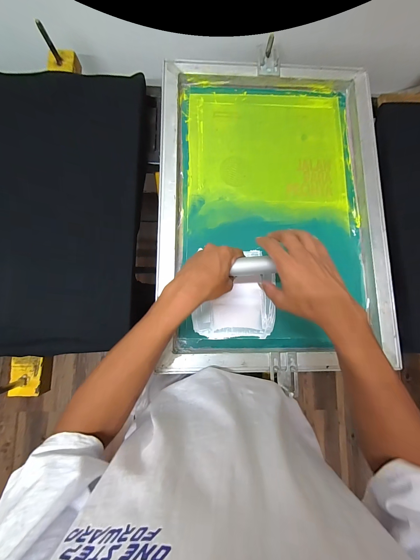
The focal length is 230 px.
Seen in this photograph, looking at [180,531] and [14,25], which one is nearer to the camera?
[180,531]

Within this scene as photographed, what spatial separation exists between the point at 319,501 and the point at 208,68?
74.9 centimetres

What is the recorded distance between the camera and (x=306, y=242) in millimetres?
318

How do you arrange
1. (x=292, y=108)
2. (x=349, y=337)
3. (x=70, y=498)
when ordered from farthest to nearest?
(x=292, y=108), (x=349, y=337), (x=70, y=498)

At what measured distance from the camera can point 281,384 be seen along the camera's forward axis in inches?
16.58

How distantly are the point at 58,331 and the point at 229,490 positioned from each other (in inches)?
16.92

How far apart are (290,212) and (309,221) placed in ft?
0.151

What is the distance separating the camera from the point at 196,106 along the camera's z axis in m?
0.529

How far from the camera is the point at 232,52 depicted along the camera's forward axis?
0.777 metres

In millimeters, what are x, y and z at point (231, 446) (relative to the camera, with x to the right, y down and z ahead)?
(22, 174, 242)

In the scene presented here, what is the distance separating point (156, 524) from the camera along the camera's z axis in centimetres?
16.5

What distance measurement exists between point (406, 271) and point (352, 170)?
25.1cm

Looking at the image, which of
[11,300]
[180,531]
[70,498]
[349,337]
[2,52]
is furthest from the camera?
[2,52]

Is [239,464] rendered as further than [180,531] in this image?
Yes

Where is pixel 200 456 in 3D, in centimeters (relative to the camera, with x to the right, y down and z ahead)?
(-0.9, 17.6, 22.9)

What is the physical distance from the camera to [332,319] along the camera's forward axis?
0.262 metres

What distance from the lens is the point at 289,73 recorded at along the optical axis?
0.526m

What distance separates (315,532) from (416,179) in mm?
634

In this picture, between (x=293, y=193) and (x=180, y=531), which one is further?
(x=293, y=193)

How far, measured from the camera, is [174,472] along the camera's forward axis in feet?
0.683

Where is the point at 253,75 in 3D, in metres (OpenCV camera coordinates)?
(0.098, -0.461, 0.520)

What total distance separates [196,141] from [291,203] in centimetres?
25.3

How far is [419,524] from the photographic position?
20.6 cm
